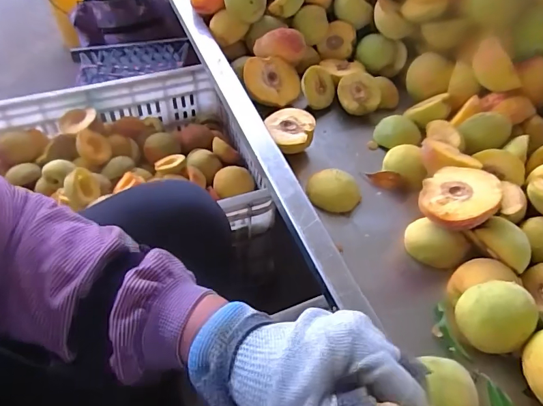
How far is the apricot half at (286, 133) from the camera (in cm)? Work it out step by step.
Edges: (264, 123), (315, 123)
Actual size ≈ 6.3 cm
Size in the image = 315 − 264 = 51 px
Focal length ≈ 440 px
Depth = focal length × actual size ÷ size in the image = 440 × 6.3 ÷ 51 = 54.4 cm
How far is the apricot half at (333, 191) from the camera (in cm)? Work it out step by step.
Edges: (305, 191), (360, 191)
Actual size ≈ 6.2 cm
Size in the image = 360 − 305 = 55 px
Depth = focal length × actual size ÷ size in the image = 440 × 6.2 ÷ 55 = 49.6 cm
